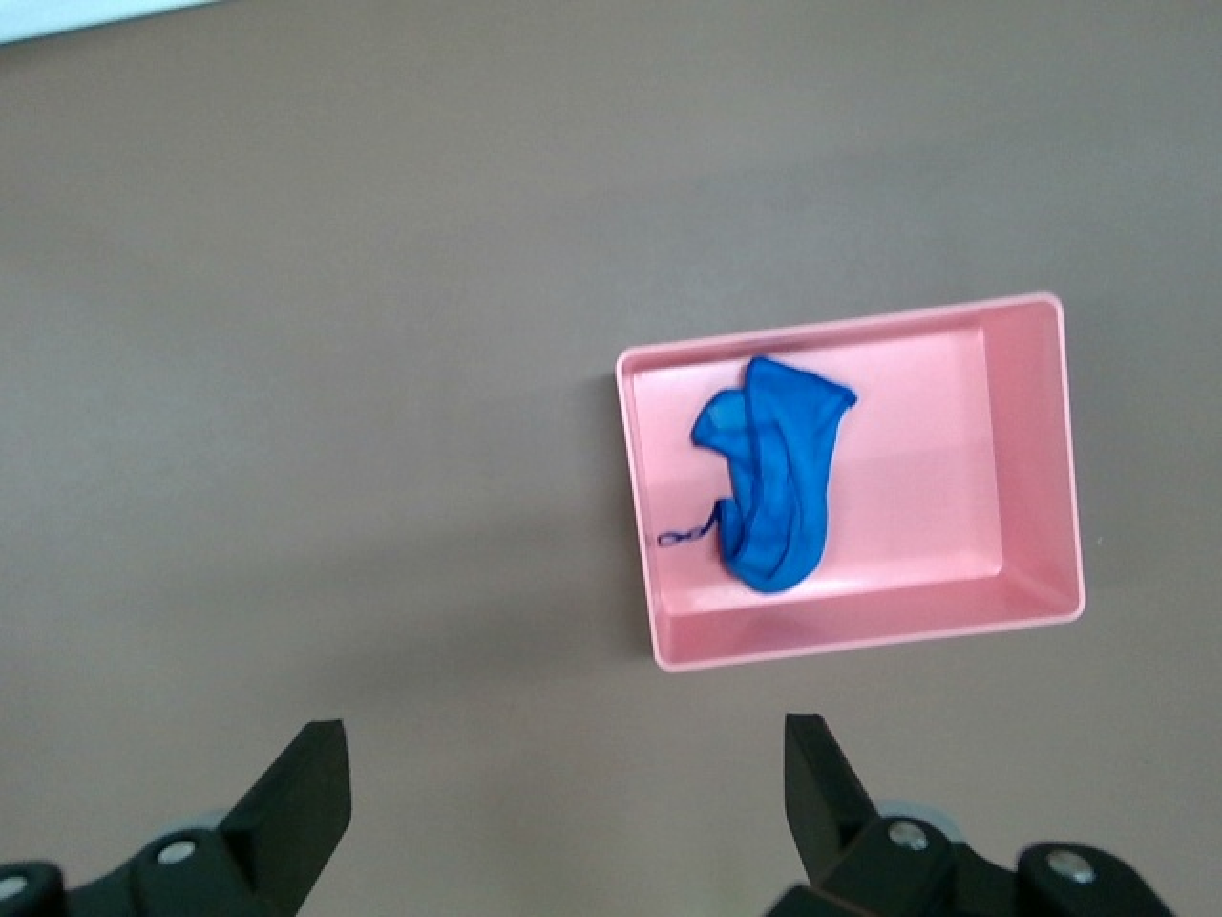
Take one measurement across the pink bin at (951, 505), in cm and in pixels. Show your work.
True size ~ 33.6 cm
Opposite edges: (637, 512), (1072, 454)
Size in pixels = sqrt((1072 - 637)**2 + (512 - 454)**2) = 439 px
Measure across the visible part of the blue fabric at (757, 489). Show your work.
True size ~ 17.7 cm
Opposite edges: (739, 577), (785, 366)
Size in pixels = sqrt((785 - 739)**2 + (577 - 366)**2) = 216 px
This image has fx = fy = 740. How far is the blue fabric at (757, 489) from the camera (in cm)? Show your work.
Distance from the camera = focal length * true size / size in pixels = 740 * 17.7 / 216 = 60.6 cm
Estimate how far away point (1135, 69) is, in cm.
59.5
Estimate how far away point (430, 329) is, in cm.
63.2
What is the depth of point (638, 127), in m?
0.611
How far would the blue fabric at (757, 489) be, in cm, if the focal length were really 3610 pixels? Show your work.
Distance from the camera = focal length * true size / size in pixels = 3610 * 17.7 / 216 = 295.8 cm
